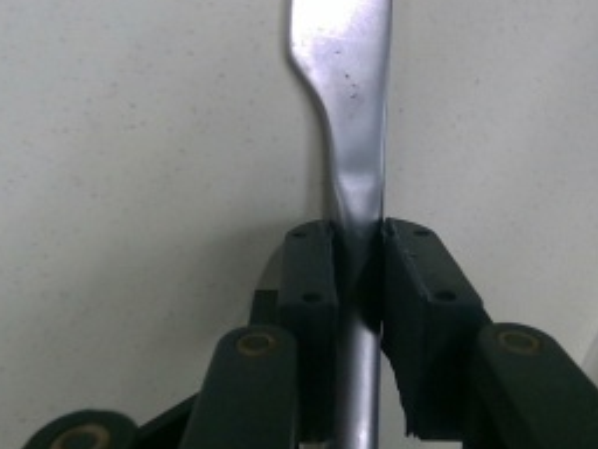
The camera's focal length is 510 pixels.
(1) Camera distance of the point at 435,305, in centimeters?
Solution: around 6.9 centimeters
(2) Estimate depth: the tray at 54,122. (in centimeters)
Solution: around 9.4 centimeters
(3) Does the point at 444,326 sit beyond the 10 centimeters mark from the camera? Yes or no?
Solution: no
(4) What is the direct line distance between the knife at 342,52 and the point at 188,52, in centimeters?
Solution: around 3.1 centimeters
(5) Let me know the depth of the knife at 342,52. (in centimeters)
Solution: around 9.2 centimeters
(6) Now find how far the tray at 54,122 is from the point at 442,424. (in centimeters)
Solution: around 8.4 centimeters
